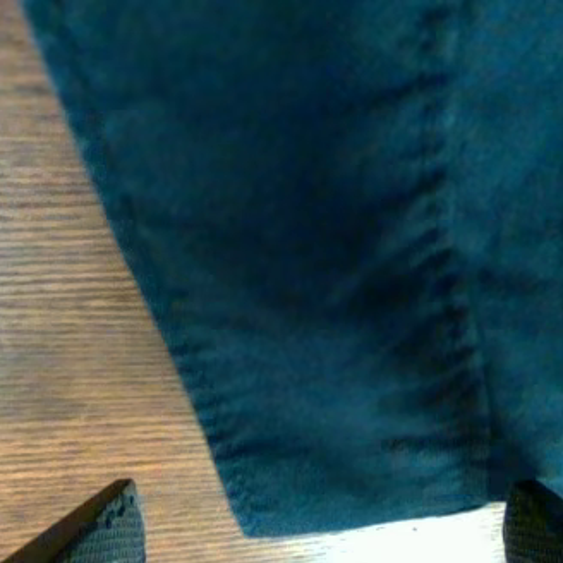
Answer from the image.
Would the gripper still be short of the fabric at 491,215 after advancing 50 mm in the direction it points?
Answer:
No
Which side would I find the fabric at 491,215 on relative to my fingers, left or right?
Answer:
Going by the photo, right.
